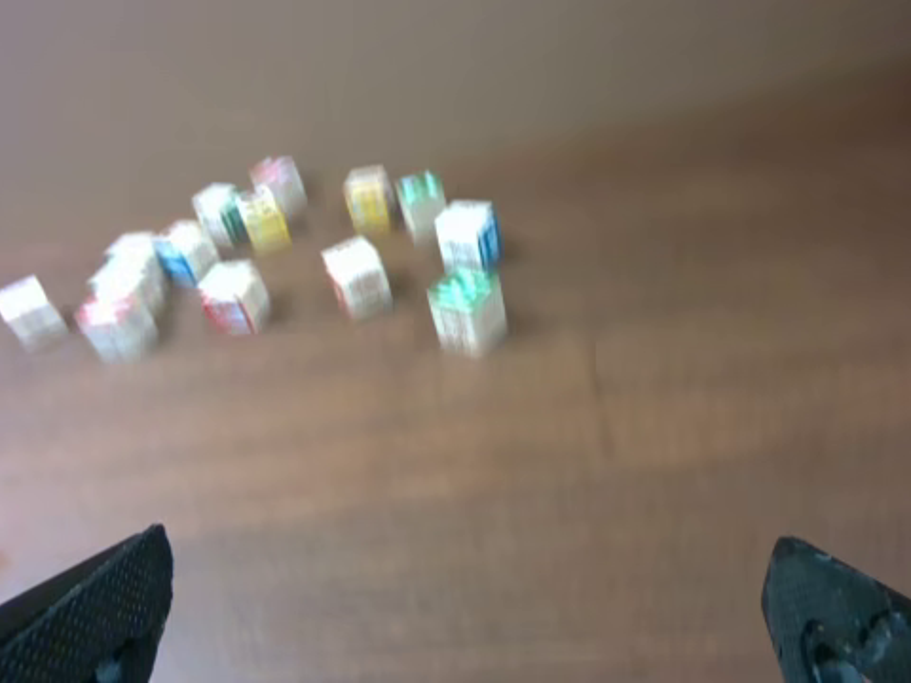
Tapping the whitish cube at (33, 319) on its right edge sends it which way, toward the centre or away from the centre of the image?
away from the centre
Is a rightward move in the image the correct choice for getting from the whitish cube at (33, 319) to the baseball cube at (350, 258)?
yes
